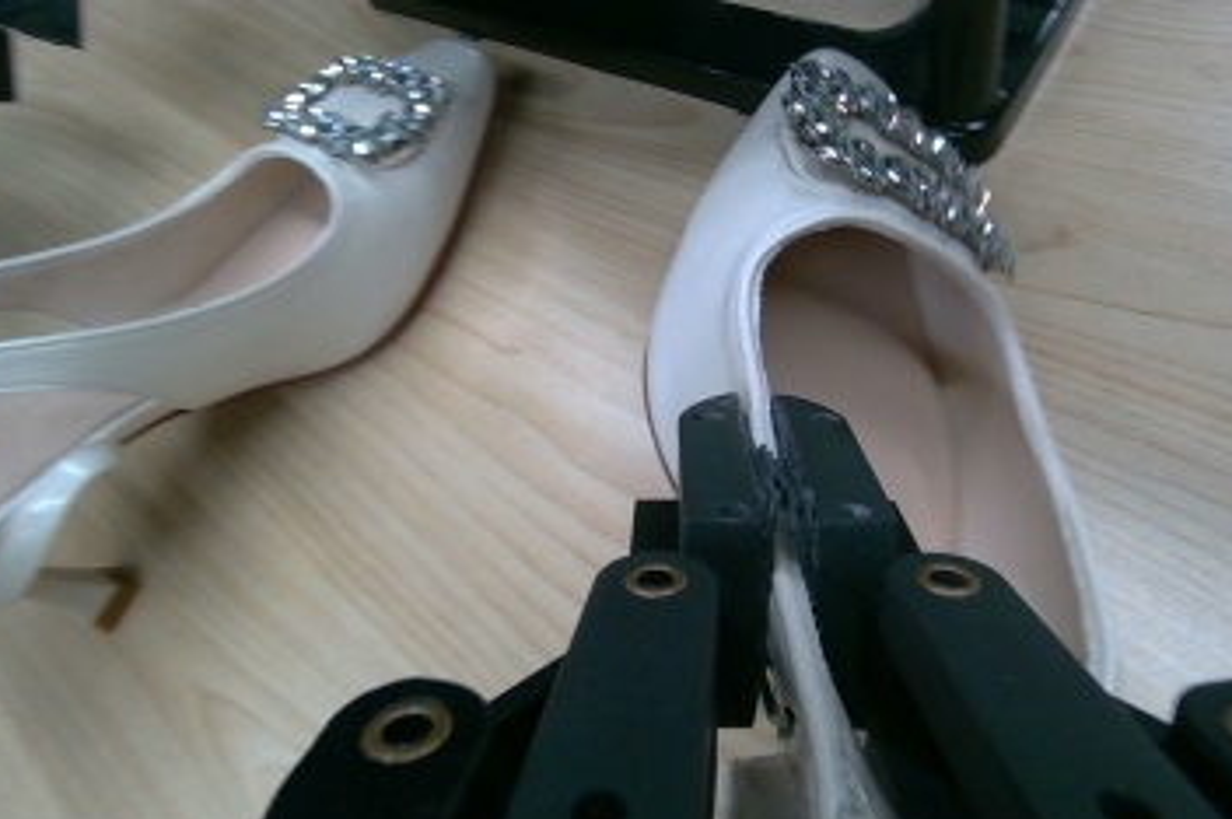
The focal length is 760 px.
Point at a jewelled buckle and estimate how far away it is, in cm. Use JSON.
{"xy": [848, 117], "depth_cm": 16.3}
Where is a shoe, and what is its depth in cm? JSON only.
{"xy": [225, 271], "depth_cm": 25.1}
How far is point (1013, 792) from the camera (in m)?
0.05
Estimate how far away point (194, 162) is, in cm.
31.1
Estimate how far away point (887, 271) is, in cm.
16.9
